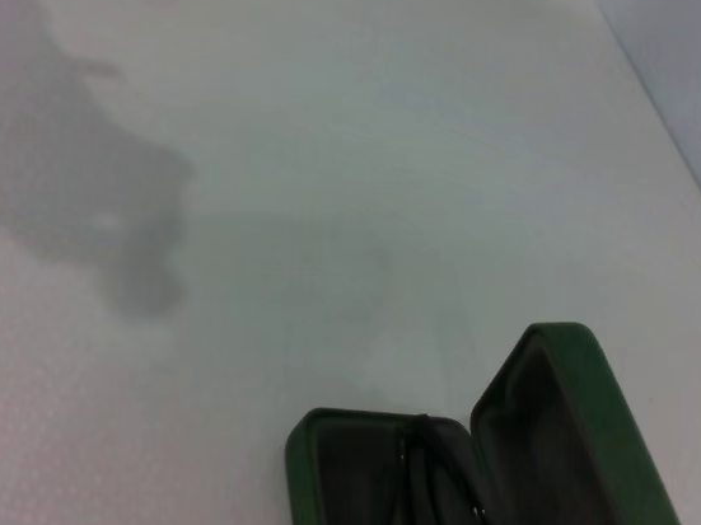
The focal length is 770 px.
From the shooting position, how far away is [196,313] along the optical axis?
0.802ft

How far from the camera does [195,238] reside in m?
0.263

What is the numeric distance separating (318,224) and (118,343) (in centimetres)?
9.7

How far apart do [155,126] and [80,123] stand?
2.7 cm

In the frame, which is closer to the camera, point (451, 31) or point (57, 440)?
point (57, 440)

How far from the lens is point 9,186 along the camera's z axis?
24.4cm

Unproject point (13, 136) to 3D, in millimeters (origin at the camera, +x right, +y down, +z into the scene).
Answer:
(-111, -41, 256)

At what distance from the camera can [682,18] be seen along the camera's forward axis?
51.7 centimetres

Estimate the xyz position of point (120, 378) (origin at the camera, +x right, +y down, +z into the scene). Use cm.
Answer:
(-6.5, 3.3, 22.0)

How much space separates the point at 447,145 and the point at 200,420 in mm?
205

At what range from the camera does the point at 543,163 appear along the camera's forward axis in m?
0.411

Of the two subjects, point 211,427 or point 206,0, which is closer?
point 211,427

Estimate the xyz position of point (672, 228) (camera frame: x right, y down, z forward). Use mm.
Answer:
(179, -19, 432)

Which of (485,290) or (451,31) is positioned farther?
(451,31)

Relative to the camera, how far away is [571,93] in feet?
1.573

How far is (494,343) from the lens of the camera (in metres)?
0.302

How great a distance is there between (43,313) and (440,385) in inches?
5.27

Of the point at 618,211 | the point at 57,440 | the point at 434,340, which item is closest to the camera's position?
the point at 57,440

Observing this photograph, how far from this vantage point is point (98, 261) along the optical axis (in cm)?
24.1

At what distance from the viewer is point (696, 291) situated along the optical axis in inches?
15.62

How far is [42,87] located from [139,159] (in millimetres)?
42

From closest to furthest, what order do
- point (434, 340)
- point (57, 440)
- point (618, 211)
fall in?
point (57, 440) → point (434, 340) → point (618, 211)

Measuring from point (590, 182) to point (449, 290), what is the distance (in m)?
0.155
